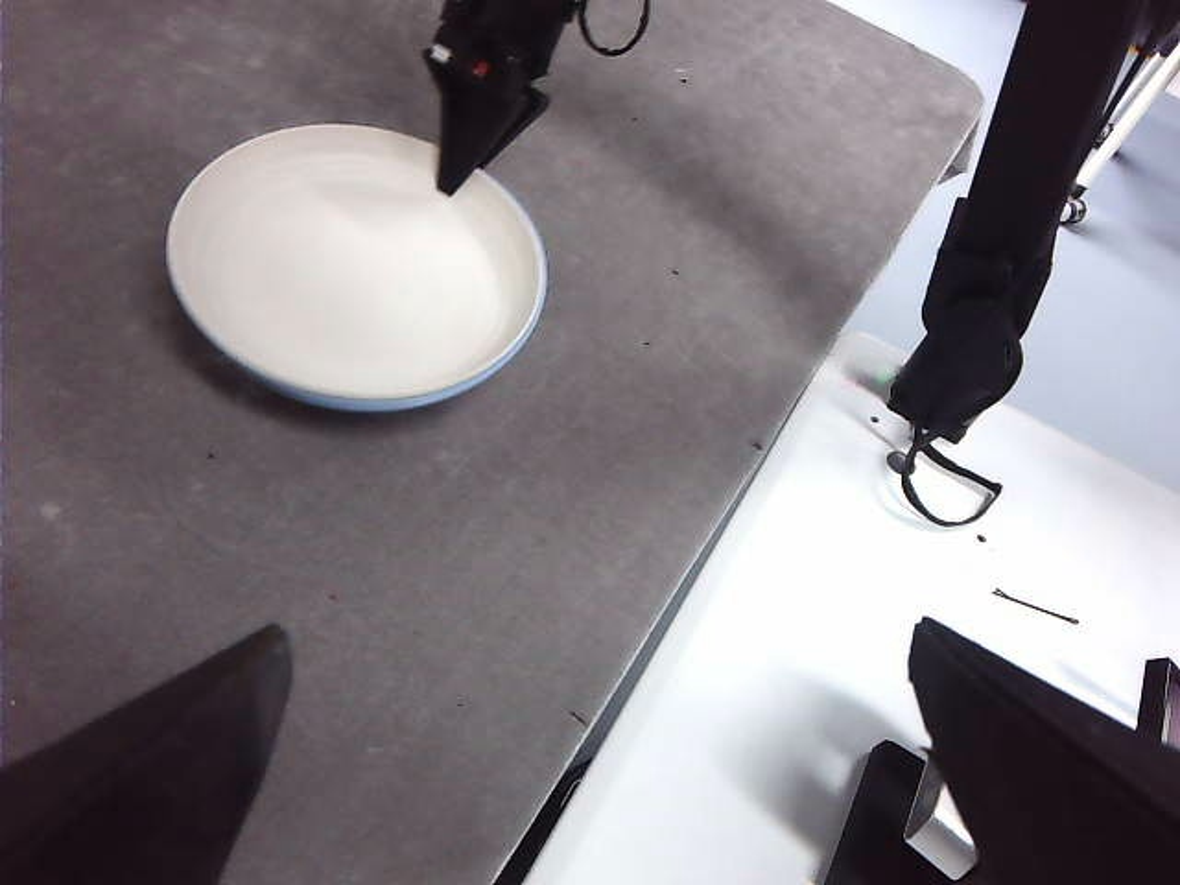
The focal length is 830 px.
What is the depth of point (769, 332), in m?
0.621
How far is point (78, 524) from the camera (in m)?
0.430
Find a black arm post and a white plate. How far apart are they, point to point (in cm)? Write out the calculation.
Black arm post: pixel (992, 262), depth ~ 49.6 cm
White plate: pixel (365, 290), depth ~ 52.6 cm
Offset across the image ~ 37.9 cm
Depth offset = 52.6 - 49.6 = 3.0 cm
Total distance = sqrt(offset across the image**2 + depth offset**2) = sqrt(37.9**2 + 3.0**2) = 38.0 cm
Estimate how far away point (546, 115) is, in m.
0.716
